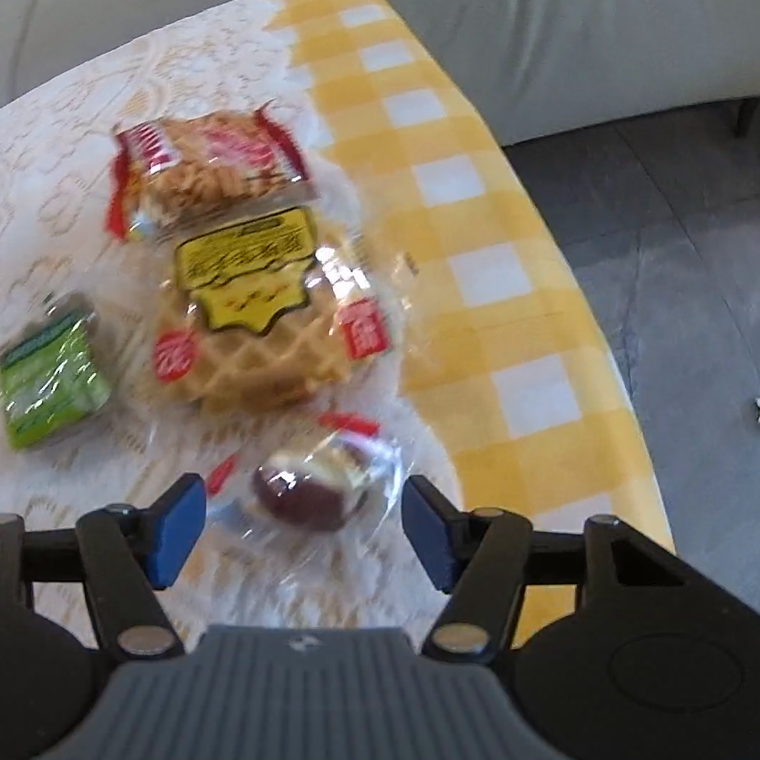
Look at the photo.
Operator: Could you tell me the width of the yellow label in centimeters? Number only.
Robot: 4.9
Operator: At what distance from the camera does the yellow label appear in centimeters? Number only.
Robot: 20.1
